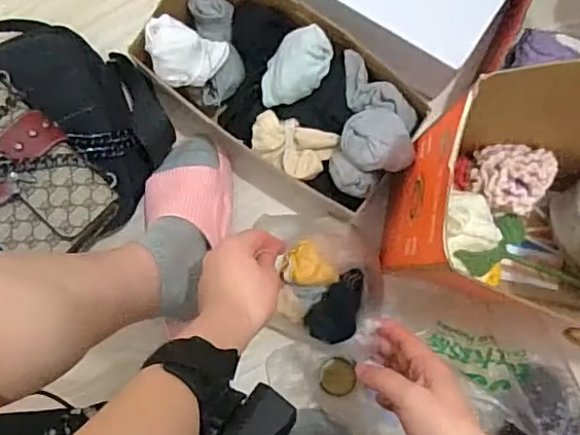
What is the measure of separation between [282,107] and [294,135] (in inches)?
1.19

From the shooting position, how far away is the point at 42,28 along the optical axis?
0.651 metres

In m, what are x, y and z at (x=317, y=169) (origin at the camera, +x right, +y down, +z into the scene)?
(0.026, -0.048, 0.588)

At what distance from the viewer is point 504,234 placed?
0.578 m

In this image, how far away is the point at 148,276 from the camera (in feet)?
1.698

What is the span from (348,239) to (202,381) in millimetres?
289

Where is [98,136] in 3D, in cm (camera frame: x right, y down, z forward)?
(-20.9, -8.8, 61.1)

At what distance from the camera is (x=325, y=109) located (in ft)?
1.929

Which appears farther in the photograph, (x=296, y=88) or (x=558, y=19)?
(x=558, y=19)

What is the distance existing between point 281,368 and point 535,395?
0.256 metres

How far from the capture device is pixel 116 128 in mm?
630

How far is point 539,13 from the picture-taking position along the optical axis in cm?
64.9

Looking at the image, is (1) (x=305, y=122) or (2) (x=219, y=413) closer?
(2) (x=219, y=413)

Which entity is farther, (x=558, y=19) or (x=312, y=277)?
(x=558, y=19)

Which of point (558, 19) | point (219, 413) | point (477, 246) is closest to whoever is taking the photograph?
point (219, 413)

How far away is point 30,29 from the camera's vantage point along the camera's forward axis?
650 millimetres

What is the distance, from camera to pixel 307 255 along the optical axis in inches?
22.83

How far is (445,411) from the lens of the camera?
383 mm

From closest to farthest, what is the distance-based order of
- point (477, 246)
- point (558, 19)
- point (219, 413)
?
point (219, 413) → point (477, 246) → point (558, 19)

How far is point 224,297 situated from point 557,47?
17.58 inches

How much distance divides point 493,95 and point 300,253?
0.257 m

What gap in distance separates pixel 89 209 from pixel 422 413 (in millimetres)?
368

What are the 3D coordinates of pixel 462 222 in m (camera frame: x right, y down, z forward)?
(0.154, 0.006, 0.538)
